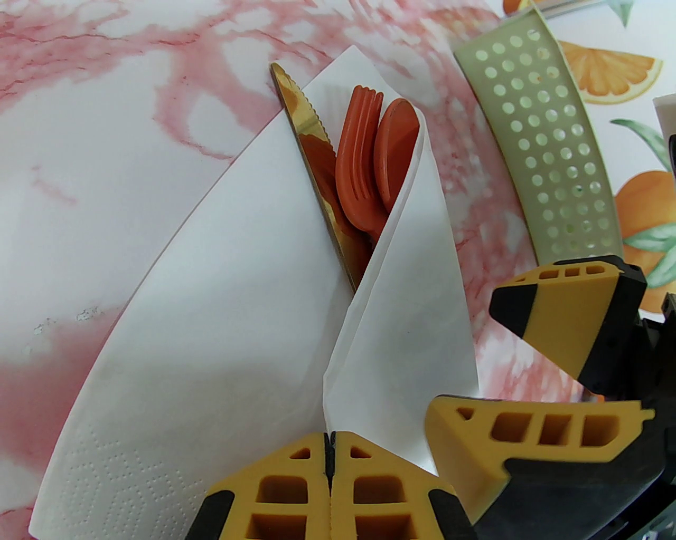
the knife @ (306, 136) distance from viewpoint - 0.107 meters
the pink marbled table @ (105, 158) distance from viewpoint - 0.068 meters
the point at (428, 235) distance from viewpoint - 0.119 meters
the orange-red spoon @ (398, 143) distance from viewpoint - 0.114 meters
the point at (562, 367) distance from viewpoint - 0.137 meters
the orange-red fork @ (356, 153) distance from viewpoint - 0.110 meters
